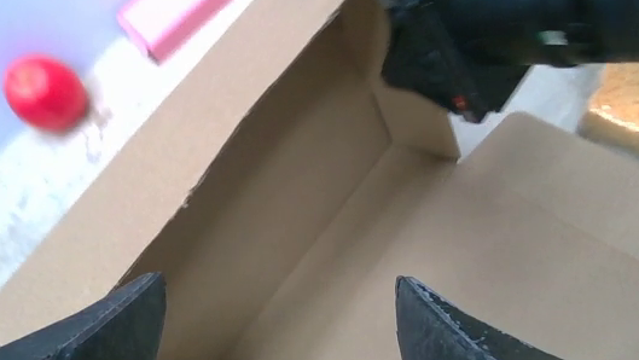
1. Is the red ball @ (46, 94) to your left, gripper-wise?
Yes.
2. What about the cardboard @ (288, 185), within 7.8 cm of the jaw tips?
No.
